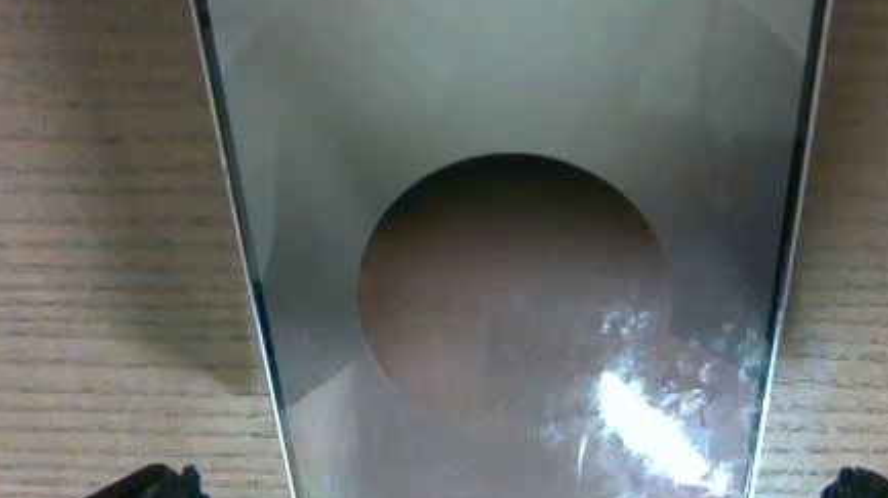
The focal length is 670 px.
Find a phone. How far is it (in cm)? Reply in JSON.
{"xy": [515, 83], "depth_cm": 9.0}
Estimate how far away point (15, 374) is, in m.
0.113
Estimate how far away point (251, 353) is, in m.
0.111
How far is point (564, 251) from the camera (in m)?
0.099
